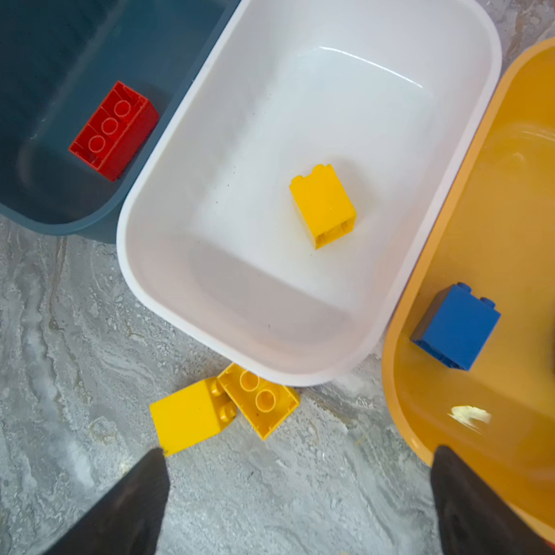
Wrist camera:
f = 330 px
**Is the small yellow lego located at (x=196, y=411) more than 15 mm in width?
Options: No | Yes**
Yes

**What's nearer the camera in this picture, the small yellow lego located at (x=196, y=411) or the red lego located at (x=119, y=127)?
Options: the small yellow lego | the red lego**
the small yellow lego

**Report the depth value at the white container.
Options: 577 mm | 859 mm | 260 mm | 387 mm**
260 mm

**Next, the distance between the white container located at (x=353, y=85) and the red lego located at (x=119, y=127).
Options: 96 mm | 185 mm | 50 mm**
185 mm

